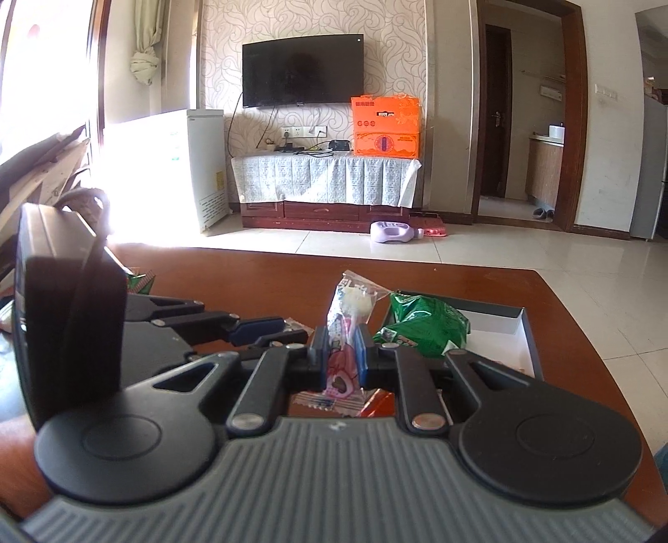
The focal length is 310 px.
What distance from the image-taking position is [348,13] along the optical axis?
1.826 metres

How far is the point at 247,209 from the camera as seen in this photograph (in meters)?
2.150

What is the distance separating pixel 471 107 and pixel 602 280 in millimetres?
1536

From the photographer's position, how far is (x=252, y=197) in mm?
2104

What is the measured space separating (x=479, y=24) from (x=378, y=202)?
1651 millimetres

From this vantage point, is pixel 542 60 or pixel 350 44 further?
pixel 542 60

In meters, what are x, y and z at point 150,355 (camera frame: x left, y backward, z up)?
(0.091, -0.122, -0.046)

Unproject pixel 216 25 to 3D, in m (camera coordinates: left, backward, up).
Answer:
(1.068, -1.954, 2.009)

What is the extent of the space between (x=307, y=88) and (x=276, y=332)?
2266 mm

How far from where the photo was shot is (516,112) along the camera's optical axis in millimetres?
2981

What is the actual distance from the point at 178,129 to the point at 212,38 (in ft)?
3.593

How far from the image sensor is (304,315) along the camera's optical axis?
1.381ft

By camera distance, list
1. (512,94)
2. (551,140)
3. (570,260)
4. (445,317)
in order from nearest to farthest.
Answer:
(445,317) → (570,260) → (551,140) → (512,94)

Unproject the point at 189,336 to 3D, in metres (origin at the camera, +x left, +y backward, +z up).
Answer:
(0.096, -0.176, -0.050)

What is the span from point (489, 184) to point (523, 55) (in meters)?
1.769

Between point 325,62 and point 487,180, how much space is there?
242.3 cm

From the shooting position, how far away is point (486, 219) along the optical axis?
7.856 ft

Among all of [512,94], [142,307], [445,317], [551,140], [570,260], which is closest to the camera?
[142,307]

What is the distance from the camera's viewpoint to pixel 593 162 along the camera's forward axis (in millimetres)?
1948

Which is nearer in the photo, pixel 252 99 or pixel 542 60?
pixel 252 99

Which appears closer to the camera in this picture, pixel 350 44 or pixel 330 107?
pixel 350 44

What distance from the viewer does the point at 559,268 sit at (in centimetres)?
159.7

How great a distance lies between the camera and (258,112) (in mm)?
2255
